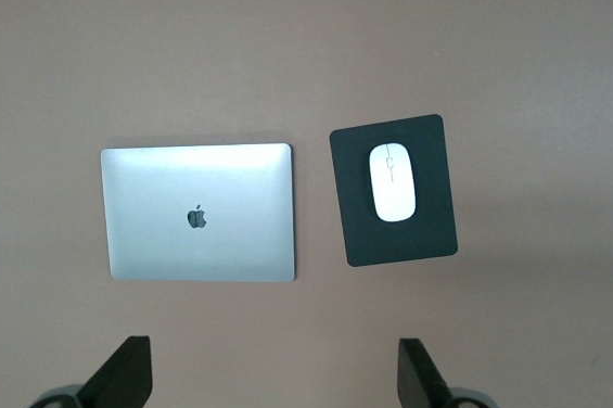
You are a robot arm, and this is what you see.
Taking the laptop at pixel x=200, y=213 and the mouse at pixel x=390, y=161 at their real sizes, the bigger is the laptop.
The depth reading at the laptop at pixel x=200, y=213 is 65.5 centimetres.
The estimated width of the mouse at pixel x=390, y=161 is 5.7 centimetres.
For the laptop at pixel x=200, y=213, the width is 21.2 centimetres.
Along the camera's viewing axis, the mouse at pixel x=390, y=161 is 59.6 centimetres out.
